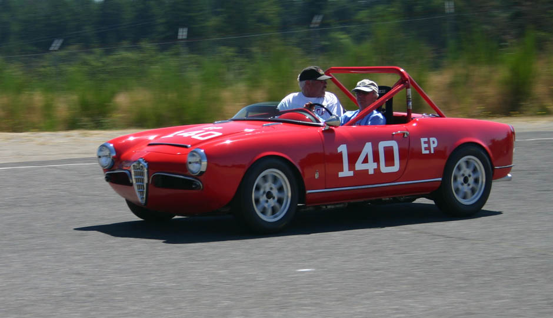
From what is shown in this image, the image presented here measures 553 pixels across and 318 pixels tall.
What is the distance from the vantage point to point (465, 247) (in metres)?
11.9

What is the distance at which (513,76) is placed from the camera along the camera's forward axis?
38687 millimetres

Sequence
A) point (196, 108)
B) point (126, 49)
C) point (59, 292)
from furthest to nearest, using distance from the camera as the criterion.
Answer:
1. point (126, 49)
2. point (196, 108)
3. point (59, 292)

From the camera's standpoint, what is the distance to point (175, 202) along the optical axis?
41.4 ft

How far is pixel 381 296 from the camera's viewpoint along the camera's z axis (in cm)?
920

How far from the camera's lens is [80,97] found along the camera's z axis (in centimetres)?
3637

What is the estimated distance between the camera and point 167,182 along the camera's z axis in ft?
41.4

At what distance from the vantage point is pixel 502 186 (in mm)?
18484

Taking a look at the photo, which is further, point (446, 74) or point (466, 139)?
point (446, 74)

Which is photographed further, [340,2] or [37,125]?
[340,2]

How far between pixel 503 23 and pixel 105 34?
39.1 feet

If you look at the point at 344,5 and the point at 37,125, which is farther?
the point at 344,5

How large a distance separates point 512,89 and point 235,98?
22.0 ft

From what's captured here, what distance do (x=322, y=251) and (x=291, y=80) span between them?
26.7 m

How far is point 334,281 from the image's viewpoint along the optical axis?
32.6ft

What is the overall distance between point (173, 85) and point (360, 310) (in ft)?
91.6

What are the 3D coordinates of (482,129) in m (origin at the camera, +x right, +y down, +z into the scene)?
(1.94, -0.28, 15.14)

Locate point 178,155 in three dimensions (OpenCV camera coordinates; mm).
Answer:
(-766, -30, 12523)

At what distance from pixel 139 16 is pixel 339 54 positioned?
1009 cm

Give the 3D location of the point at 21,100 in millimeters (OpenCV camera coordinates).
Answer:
(-5850, -1343, 36719)

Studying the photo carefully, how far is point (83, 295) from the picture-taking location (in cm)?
936

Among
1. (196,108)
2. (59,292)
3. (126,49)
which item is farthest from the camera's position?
(126,49)

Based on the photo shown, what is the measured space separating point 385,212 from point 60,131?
20208 mm
